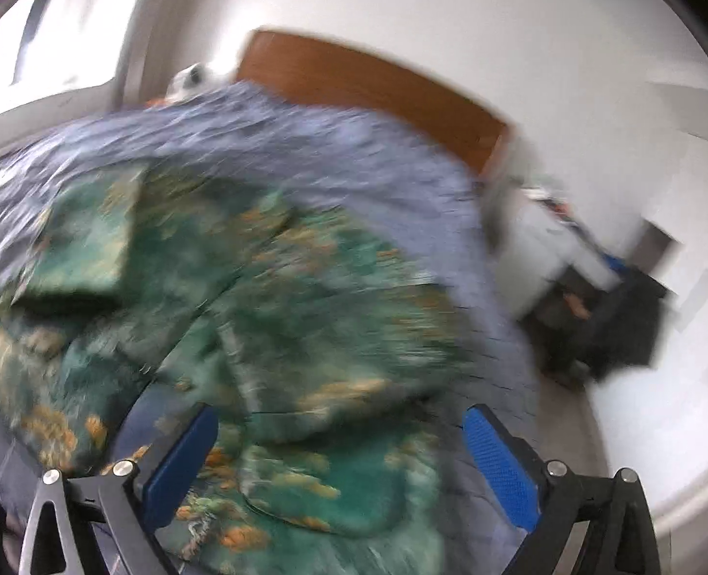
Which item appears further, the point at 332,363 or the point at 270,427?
the point at 332,363

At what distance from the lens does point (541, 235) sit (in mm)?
1599

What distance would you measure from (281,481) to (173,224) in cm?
37.8

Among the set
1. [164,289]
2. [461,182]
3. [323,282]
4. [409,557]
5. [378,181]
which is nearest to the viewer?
[409,557]

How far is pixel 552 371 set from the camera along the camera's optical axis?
164.4 cm

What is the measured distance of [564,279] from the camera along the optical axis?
1.89 metres

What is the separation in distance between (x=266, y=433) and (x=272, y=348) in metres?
0.08

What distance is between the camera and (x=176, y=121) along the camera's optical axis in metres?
0.87

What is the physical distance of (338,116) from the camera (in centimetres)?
149.1

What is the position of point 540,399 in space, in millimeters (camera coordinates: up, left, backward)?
(-631, -1122, -1435)

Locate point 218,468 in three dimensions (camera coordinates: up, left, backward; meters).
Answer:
(-0.131, 0.098, -0.172)

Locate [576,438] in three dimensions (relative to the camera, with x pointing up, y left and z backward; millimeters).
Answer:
(-897, -1429, -1312)

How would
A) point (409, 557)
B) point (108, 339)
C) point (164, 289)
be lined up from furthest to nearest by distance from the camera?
point (164, 289) > point (108, 339) > point (409, 557)

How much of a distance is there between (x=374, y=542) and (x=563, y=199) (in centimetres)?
257.3

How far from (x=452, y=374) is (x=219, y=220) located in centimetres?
40.6

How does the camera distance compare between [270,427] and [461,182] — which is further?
[461,182]

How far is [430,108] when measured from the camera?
165.9 centimetres

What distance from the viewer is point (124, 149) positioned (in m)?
0.55

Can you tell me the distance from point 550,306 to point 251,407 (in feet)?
8.81

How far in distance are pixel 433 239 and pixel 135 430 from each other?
2.619ft

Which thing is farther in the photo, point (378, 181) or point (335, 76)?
point (335, 76)

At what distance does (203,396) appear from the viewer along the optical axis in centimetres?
20.9

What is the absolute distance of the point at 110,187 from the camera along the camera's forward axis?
1.082 ft
